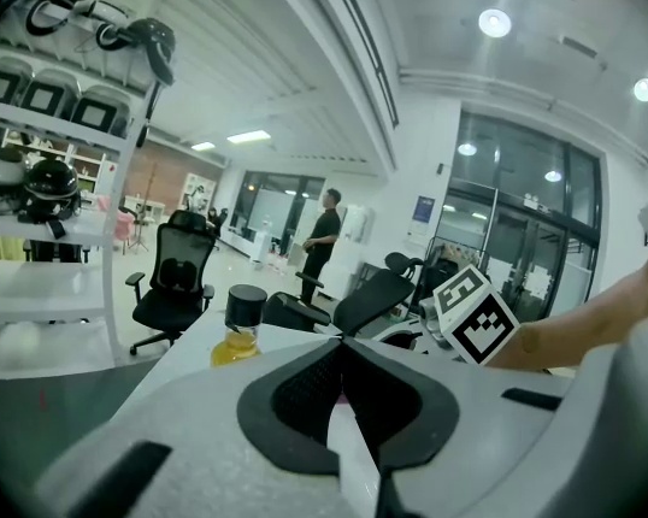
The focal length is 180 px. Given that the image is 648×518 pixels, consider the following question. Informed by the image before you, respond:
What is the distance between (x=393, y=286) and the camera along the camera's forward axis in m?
1.07

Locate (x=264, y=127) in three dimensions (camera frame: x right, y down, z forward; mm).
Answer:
(-1159, -2463, 2892)

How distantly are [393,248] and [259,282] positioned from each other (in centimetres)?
250.1

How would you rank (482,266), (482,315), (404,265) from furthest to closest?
(482,266), (404,265), (482,315)

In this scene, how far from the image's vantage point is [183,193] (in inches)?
170.00

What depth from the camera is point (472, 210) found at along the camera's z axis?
101.28 inches

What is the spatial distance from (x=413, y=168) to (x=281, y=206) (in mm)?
3299

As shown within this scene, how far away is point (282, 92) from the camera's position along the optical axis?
1.83 metres

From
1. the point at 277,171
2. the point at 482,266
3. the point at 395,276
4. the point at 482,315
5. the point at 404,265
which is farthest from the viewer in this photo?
the point at 277,171

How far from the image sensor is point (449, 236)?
2.76m

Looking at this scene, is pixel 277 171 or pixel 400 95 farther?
pixel 277 171

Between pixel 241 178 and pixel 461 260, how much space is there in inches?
225.46

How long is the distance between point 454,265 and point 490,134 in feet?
9.88

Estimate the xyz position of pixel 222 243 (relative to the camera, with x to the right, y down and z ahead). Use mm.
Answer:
(-3129, -436, 5242)

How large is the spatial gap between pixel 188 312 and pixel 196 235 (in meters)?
0.66

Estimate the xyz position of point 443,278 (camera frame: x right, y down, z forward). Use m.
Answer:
(1.573, 0.279, 2.126)

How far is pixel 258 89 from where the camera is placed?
72.03 inches

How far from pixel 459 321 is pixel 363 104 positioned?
2267 millimetres

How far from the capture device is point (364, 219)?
302.8cm

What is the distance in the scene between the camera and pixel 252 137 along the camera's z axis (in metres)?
2.67

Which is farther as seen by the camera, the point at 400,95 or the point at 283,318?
the point at 400,95

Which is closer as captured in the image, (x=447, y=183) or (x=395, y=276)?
(x=395, y=276)

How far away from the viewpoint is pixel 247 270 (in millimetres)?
3772
